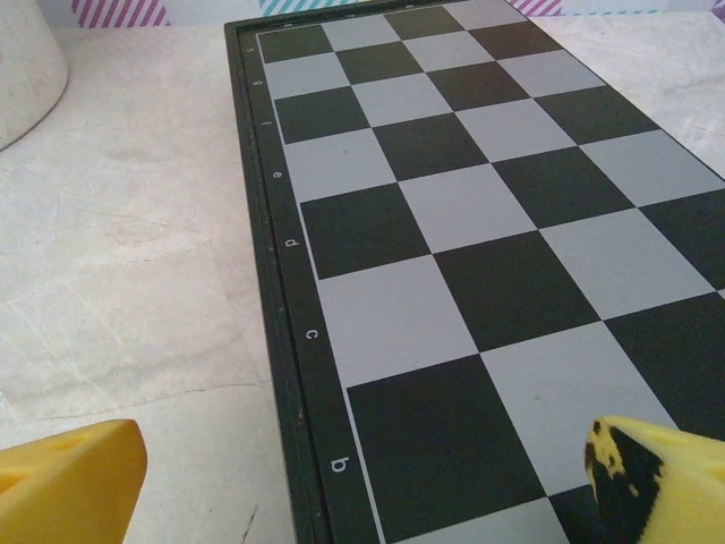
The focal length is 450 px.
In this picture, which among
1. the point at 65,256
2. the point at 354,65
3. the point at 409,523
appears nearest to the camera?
the point at 409,523

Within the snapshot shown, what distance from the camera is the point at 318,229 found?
6.39 inches

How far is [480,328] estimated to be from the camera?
0.133 meters

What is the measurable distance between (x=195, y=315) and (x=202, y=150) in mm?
121

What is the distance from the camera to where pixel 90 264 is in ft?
0.697

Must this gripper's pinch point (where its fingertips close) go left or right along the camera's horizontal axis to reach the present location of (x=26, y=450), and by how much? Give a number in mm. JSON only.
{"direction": "left", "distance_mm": 58}

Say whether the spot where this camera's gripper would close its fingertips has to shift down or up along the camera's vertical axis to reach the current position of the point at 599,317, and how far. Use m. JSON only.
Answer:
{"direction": "up", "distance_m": 0.022}

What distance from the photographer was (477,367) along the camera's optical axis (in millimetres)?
125

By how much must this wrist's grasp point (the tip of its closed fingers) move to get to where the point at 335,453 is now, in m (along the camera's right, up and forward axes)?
(-0.007, -0.011, 0.020)

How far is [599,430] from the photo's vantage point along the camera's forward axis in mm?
88

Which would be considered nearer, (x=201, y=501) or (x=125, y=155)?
(x=201, y=501)

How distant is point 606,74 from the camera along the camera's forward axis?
0.299 metres

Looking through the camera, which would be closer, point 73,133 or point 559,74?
point 559,74

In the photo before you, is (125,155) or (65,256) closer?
(65,256)

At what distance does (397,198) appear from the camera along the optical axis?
0.170 meters

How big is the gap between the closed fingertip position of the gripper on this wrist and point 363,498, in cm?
2.3

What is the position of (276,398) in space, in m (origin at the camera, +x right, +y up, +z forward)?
(-0.022, -0.034, 0.122)

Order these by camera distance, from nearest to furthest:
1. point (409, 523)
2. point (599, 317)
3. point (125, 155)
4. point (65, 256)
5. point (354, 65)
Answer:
point (409, 523), point (599, 317), point (65, 256), point (354, 65), point (125, 155)

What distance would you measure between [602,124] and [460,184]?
0.254 ft

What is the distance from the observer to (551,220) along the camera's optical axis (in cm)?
15.9

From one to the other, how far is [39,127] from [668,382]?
0.363 m

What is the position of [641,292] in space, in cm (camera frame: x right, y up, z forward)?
(8.9, -0.6, 13.7)

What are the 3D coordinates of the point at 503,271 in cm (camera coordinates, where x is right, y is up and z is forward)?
(4.8, 0.1, 14.6)

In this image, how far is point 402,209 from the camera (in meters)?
0.166

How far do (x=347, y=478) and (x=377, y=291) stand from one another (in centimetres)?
5.6

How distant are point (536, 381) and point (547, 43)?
20.7cm

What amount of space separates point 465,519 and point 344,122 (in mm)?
165
